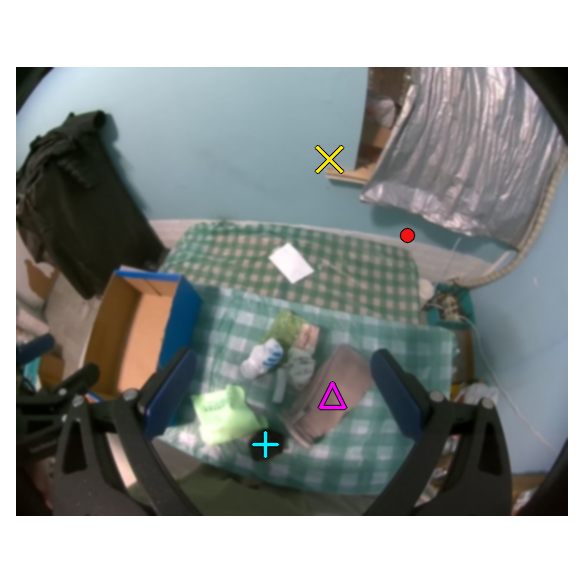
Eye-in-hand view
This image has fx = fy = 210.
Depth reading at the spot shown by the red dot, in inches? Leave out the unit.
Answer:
33.4
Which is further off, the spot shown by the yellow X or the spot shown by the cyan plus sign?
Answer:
spot shown by the yellow X
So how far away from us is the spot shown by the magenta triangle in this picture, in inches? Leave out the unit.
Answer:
13.2
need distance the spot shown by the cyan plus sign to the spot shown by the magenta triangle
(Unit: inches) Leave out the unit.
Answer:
5.7
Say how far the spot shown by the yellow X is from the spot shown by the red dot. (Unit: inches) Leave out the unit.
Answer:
20.3
